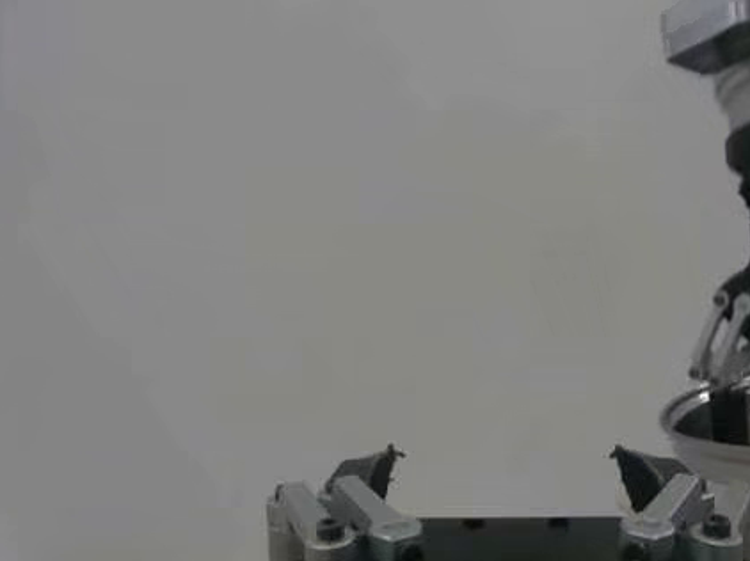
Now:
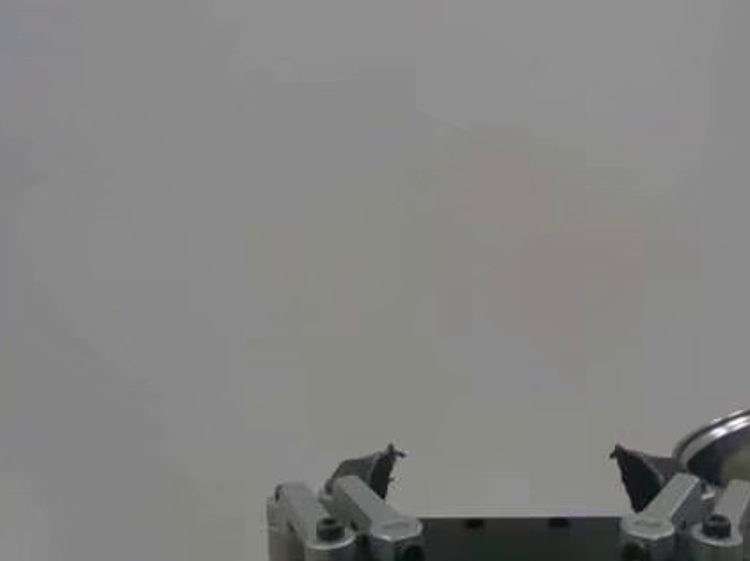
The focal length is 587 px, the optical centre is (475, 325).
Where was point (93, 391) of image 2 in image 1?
[69, 376]
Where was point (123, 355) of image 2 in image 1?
[99, 339]
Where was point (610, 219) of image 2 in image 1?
[593, 194]
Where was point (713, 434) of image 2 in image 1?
[700, 398]
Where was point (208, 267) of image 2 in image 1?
[186, 247]
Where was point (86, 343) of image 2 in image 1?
[60, 327]
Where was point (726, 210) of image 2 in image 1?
[707, 184]
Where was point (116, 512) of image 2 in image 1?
[95, 499]
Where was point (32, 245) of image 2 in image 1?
[2, 227]
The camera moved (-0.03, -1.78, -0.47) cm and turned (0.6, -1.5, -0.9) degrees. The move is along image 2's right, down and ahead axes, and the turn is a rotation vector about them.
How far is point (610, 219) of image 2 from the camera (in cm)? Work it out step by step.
In image 1: (593, 194)
Lens distortion: small
With the camera's turn undone = (593, 194) rotated by (-0.6, 1.5, 0.9) degrees = (611, 202)
Parallax in y = 202 - 219 = -17 px
Pixels from centre = 202 - 325 = -123 px
Depth = (focal length × move down - pixels from centre × move ahead) / parallax = (587 × (-1.78) - (-123) × (-0.47)) / (-17) = (-1044.86 - 57.81) / (-17) = -1102.67 / (-17) = 64.9 cm
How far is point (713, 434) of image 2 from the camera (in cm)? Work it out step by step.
In image 1: (700, 398)
Lens distortion: small
With the camera's turn undone = (700, 398) rotated by (-0.6, 1.5, 0.9) degrees = (717, 409)
Parallax in y = 409 - 434 = -25 px
Pixels from centre = 409 - 325 = 84 px
Depth = (focal length × move down - pixels from centre × move ahead) / parallax = (587 × (-1.78) - 84 × (-0.47)) / (-25) = (-1044.86 - (-39.48)) / (-25) = -1005.38 / (-25) = 40.2 cm
